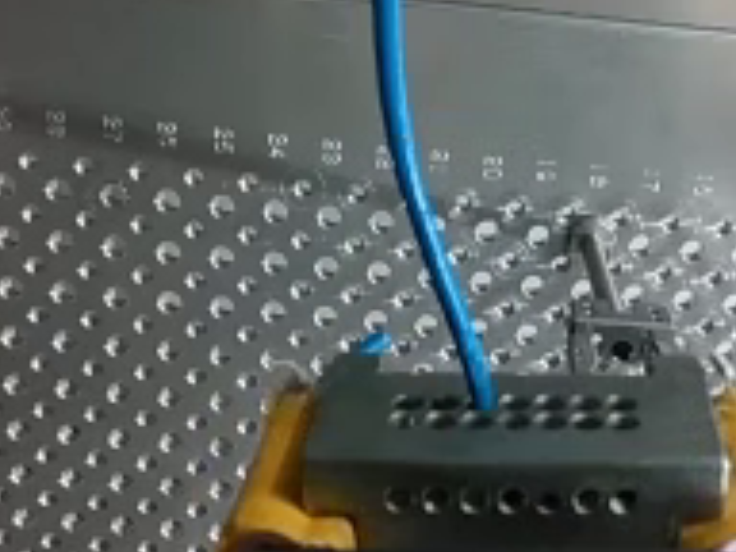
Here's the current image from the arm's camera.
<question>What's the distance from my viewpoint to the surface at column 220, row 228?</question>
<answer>449 millimetres.</answer>
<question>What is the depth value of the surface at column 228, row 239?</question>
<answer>450 millimetres.</answer>
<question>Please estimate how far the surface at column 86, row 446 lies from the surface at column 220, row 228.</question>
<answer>111 millimetres.</answer>
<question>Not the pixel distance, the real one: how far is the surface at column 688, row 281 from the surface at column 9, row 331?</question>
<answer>265 millimetres.</answer>
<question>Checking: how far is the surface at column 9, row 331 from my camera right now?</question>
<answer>470 millimetres.</answer>
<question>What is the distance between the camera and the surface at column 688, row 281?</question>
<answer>436 millimetres.</answer>
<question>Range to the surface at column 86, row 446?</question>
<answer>482 millimetres.</answer>
